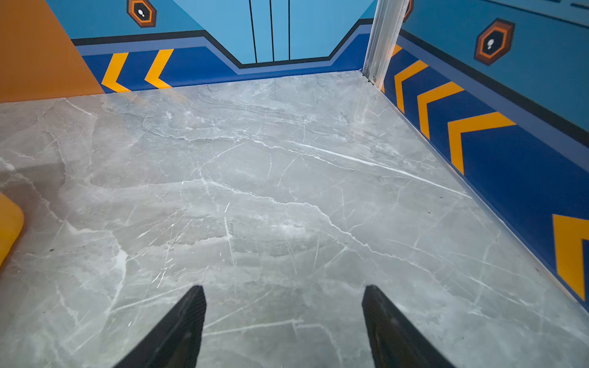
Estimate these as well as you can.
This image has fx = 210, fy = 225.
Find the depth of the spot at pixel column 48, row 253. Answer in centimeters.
19.9
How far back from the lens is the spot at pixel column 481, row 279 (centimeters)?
17.8
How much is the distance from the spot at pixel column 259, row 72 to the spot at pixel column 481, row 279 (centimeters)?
46.6
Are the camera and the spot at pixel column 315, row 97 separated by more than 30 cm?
yes
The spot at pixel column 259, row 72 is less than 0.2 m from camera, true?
no
